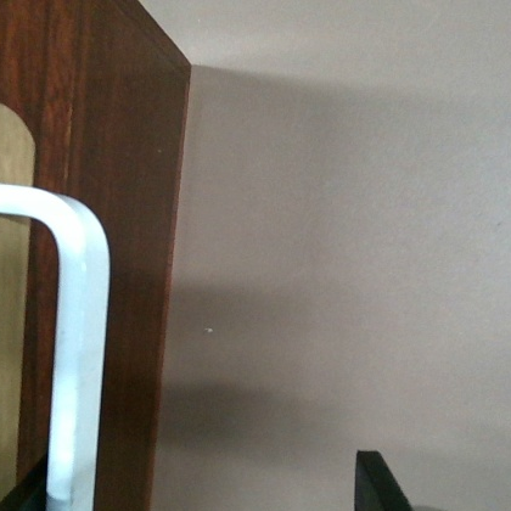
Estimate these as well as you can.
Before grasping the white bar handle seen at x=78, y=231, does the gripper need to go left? Yes
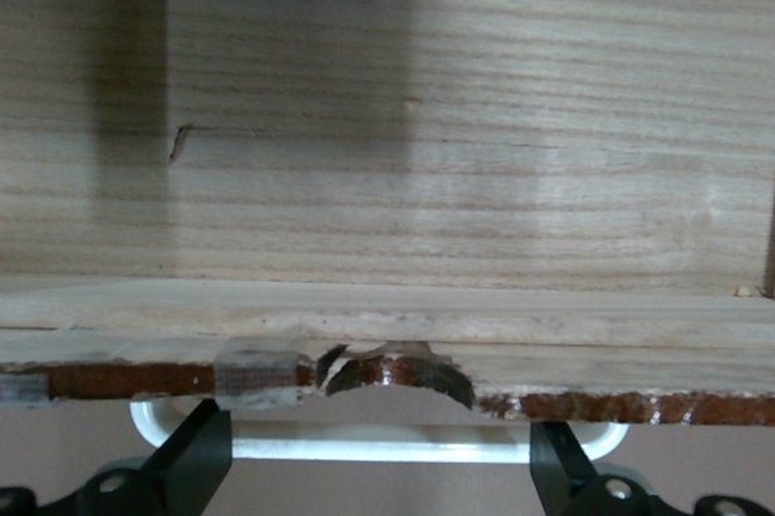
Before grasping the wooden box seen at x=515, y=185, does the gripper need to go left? No
